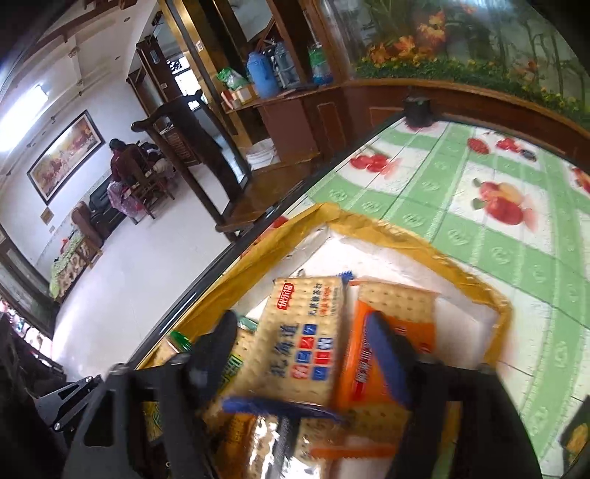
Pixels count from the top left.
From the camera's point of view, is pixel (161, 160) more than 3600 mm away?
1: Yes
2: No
2
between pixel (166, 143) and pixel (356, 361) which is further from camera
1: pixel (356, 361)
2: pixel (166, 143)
2
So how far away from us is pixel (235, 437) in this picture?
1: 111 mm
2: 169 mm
1
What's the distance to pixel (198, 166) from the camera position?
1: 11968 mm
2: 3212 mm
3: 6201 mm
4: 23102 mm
2
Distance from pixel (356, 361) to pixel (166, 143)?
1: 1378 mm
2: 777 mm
2
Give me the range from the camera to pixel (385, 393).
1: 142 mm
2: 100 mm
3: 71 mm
2
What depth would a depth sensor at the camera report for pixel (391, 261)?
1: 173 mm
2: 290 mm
1
